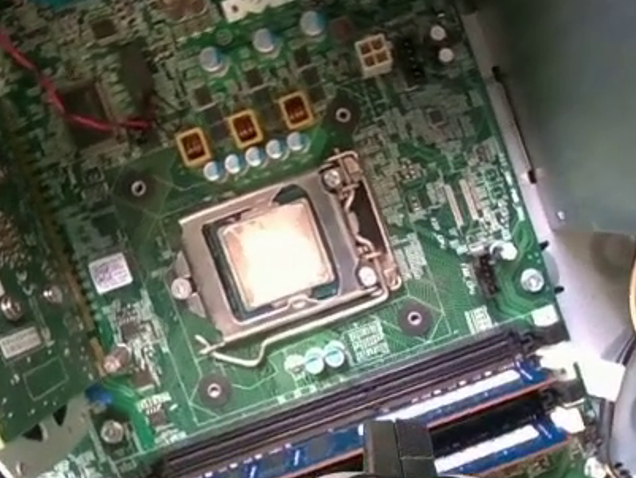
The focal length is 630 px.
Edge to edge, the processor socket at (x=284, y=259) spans 7 cm.
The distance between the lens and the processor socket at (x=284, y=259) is 21 cm.
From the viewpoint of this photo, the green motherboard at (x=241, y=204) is 21 cm away.
